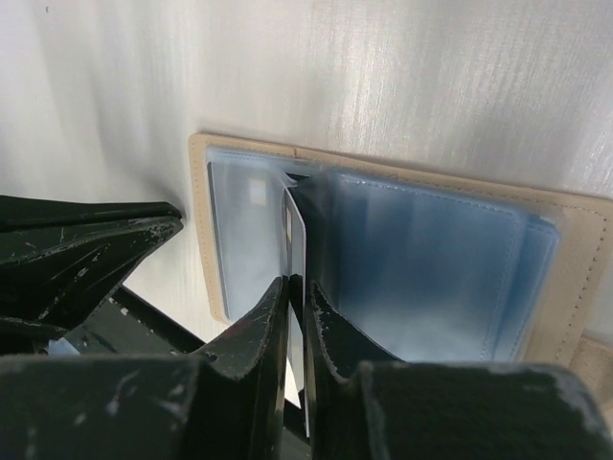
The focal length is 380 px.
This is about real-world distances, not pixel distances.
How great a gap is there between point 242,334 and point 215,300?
131 millimetres

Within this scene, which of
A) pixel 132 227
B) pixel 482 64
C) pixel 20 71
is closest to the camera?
pixel 482 64

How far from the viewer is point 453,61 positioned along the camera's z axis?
10.2 cm

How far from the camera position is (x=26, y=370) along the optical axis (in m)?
0.03

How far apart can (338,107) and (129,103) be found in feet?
0.42

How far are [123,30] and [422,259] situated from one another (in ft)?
0.57

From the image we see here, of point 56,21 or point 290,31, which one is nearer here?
point 290,31

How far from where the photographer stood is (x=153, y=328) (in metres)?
0.28

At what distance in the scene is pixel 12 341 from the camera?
0.596ft

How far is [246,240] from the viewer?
0.17m

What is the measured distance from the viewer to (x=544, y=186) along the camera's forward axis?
0.10 metres

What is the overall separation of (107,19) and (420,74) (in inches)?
6.32

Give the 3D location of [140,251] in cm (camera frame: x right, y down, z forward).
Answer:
(-8.8, 1.0, 19.7)

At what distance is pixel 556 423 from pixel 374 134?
10.4 cm

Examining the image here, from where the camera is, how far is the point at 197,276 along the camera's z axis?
0.22 metres

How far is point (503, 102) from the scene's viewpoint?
9.8 cm

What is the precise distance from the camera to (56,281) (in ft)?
0.59

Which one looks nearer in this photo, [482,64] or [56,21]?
[482,64]

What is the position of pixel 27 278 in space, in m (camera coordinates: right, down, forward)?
(-0.127, 0.020, 0.168)

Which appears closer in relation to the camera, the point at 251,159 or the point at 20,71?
the point at 251,159

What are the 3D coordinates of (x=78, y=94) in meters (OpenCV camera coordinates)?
(-0.137, -0.083, 0.223)

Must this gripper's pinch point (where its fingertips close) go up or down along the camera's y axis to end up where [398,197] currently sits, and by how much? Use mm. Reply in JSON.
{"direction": "up", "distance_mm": 31}

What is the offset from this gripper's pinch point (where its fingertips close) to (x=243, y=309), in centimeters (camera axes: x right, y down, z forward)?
(-2.8, 1.8, 4.2)

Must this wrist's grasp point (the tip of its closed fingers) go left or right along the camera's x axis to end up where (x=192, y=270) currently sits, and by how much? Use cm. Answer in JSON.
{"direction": "left", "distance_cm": 6.3}

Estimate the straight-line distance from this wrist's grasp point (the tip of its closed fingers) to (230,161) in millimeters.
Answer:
61

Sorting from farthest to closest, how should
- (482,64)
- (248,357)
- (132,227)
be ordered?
(132,227) > (482,64) > (248,357)

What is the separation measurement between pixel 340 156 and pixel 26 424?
11.7cm
